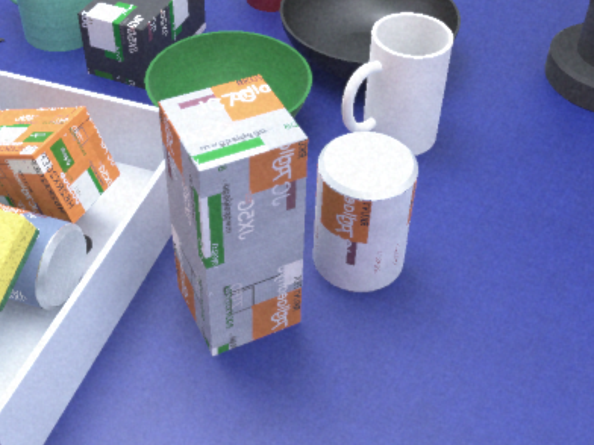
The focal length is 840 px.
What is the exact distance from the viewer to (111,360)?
624mm

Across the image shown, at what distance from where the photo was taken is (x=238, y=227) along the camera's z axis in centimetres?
54.4

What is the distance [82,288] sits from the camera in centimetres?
57.3

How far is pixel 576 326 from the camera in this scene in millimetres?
654

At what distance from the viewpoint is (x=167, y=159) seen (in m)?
0.565
